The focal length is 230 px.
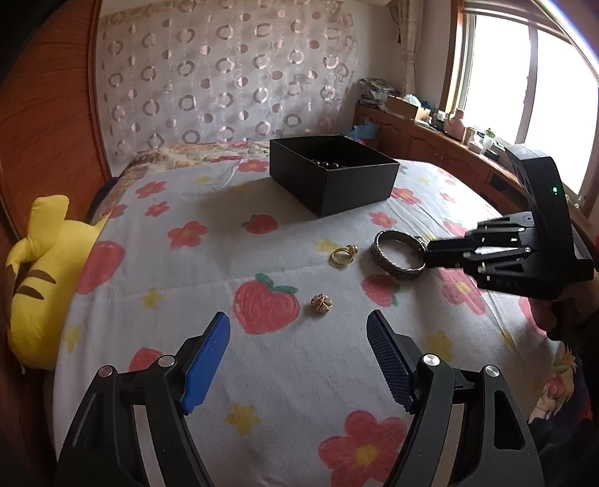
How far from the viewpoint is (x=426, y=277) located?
0.198m

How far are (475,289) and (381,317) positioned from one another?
0.575 ft

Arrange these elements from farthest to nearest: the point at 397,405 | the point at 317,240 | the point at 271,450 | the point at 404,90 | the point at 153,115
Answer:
the point at 404,90, the point at 153,115, the point at 317,240, the point at 397,405, the point at 271,450

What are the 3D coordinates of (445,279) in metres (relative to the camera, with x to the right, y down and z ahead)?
(0.148, 0.025, 0.198)

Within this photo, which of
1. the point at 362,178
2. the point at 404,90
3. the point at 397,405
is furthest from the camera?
the point at 404,90

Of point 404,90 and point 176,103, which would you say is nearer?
point 176,103

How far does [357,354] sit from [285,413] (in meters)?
0.062

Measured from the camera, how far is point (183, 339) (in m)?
0.138

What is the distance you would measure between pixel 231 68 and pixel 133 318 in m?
2.050

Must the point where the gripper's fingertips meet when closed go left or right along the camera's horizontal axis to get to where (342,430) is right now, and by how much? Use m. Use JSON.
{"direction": "right", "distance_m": 0.026}

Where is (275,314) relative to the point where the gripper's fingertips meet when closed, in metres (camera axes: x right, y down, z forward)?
(-0.016, 0.008, 0.031)

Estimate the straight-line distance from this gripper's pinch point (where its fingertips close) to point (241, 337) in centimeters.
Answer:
4.6

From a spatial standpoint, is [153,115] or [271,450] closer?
[271,450]

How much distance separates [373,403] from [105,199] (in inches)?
41.94

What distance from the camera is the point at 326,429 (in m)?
0.104

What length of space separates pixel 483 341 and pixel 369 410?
0.126m

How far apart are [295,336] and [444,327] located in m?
0.124

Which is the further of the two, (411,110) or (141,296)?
(411,110)

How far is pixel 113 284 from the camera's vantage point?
161 mm

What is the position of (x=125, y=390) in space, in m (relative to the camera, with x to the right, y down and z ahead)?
(-0.061, 0.048, 0.053)

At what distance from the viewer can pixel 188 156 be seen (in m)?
1.045

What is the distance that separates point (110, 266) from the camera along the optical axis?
0.176 m

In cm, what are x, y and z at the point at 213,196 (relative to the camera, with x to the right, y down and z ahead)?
(-10.9, -7.4, 27.5)

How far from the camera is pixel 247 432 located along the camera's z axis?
9.9 cm

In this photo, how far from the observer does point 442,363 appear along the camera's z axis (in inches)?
2.55

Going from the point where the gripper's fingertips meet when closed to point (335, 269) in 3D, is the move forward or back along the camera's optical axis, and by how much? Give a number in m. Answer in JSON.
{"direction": "forward", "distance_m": 0.068}

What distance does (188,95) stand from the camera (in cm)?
140.7
